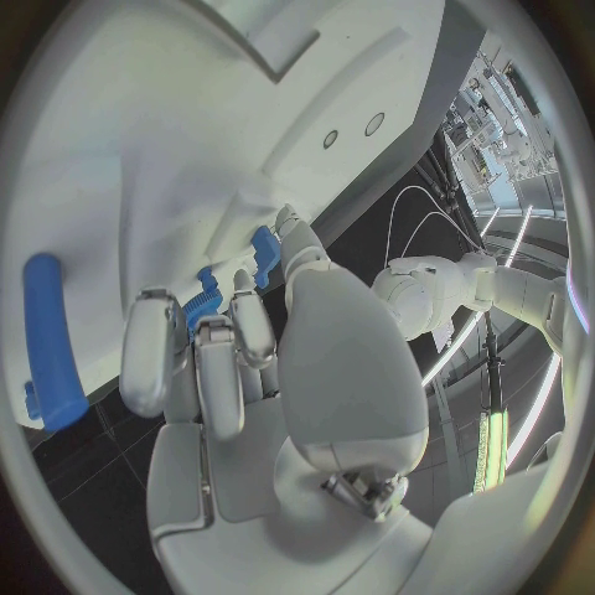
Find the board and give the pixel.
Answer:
[149,149]

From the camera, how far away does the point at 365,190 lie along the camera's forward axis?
0.288 meters

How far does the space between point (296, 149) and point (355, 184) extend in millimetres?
182

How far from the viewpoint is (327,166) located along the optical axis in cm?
11.9

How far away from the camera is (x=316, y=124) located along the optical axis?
0.070m

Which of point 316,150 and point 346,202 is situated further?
point 346,202

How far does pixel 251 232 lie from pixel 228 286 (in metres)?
0.104

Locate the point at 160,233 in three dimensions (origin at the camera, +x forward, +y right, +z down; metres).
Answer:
(0.069, -0.068, -0.026)

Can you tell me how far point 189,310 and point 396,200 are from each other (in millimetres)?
675

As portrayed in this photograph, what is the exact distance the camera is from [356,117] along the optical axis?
0.256 ft

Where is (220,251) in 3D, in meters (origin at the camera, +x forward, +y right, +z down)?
(0.116, -0.053, -0.027)

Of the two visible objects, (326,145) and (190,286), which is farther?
(190,286)

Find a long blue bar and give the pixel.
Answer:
[50,341]

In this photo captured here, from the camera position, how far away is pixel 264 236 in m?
0.128

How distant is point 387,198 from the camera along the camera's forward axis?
52.5 cm

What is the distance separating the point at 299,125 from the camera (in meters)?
0.070

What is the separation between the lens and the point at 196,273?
0.129m

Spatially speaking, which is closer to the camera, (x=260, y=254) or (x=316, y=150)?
(x=316, y=150)

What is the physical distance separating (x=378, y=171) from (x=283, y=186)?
22.9cm
